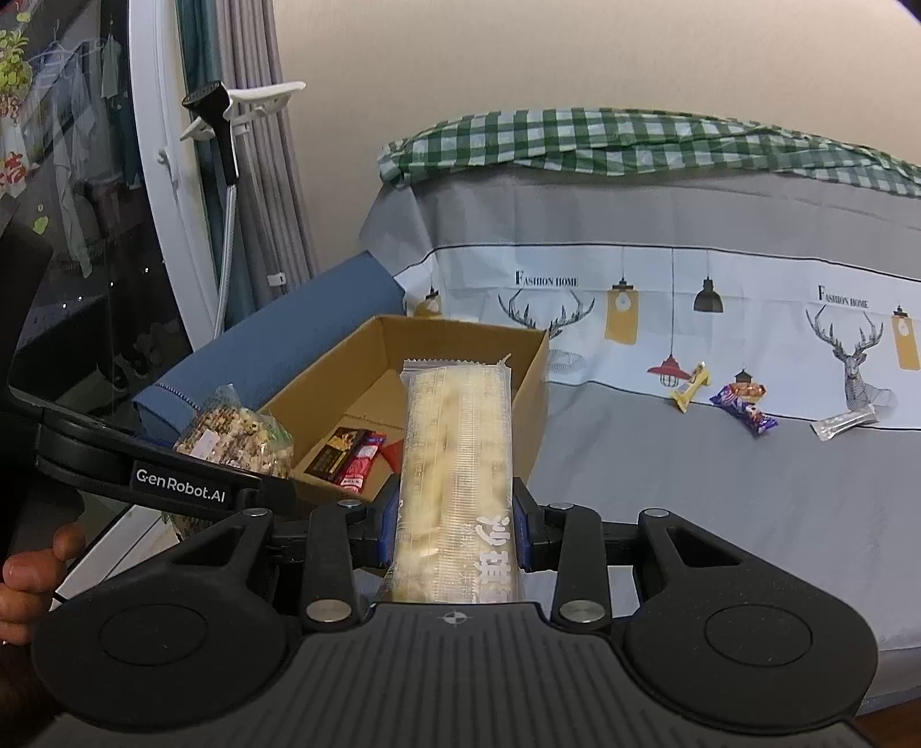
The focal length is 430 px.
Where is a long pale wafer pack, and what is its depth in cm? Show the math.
Position in the image: (454, 460)
Opposite edges: (402, 484), (512, 481)
Size in pixels = sqrt((512 - 402)**2 + (484 - 481)**2) = 110 px
Real size ~ 3.3 cm
Depth = focal length * real size / size in pixels = 430 * 3.3 / 110 = 12.9 cm
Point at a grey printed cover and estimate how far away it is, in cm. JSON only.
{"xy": [690, 489], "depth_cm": 45.8}
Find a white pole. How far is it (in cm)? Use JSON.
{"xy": [228, 229], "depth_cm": 84.9}
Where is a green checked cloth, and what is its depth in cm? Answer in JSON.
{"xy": [633, 138], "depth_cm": 68.2}
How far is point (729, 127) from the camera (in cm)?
61.7
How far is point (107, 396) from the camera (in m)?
1.477
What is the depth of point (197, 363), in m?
0.511
